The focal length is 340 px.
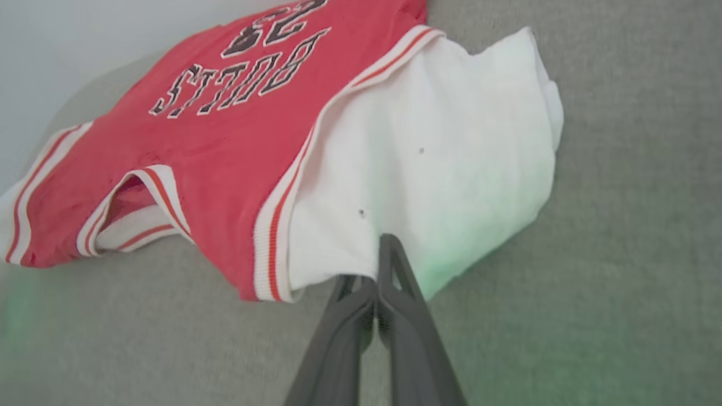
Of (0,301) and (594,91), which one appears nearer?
(594,91)

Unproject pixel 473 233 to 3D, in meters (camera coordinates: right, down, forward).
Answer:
(0.041, 0.011, 0.126)

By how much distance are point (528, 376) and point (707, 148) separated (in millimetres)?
108

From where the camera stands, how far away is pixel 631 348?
0.113m

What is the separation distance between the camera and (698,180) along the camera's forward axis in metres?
0.119

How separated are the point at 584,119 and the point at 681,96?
0.037m

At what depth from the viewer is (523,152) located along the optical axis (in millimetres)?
133

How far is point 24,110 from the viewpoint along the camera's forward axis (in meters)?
0.859

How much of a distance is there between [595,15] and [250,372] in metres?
0.249

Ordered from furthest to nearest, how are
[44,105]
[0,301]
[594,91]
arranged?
[44,105], [0,301], [594,91]

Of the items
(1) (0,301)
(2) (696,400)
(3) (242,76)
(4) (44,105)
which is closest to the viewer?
(2) (696,400)

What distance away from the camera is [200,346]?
19.6 cm

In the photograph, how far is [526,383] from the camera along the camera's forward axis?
12.3 cm

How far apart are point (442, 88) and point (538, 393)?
0.407 ft

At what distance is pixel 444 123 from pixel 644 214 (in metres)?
0.081

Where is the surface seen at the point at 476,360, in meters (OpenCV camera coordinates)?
(0.044, 0.060, 0.132)

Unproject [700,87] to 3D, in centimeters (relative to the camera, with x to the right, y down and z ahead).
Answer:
(13.8, -4.7, 13.0)

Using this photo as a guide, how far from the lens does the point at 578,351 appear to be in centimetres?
11.9

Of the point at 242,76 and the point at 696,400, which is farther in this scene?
the point at 242,76

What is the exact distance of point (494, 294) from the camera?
0.137m

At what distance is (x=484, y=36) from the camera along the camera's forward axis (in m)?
0.186

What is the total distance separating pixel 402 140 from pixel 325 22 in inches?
6.00

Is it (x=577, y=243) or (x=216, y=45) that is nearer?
(x=577, y=243)
